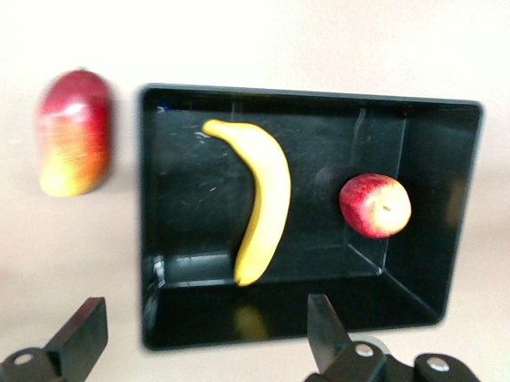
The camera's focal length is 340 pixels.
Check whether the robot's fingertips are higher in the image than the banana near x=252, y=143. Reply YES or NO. NO
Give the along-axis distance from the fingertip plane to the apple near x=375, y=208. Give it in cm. 19.6cm
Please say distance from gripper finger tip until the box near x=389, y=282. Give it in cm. 35.4cm
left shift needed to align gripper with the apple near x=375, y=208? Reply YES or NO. NO
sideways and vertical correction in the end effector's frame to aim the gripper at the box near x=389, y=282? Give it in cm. right 21.4cm, down 10.0cm
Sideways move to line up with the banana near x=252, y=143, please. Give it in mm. right 32mm
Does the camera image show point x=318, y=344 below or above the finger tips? below
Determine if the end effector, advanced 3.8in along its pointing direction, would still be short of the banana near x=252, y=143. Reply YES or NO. YES
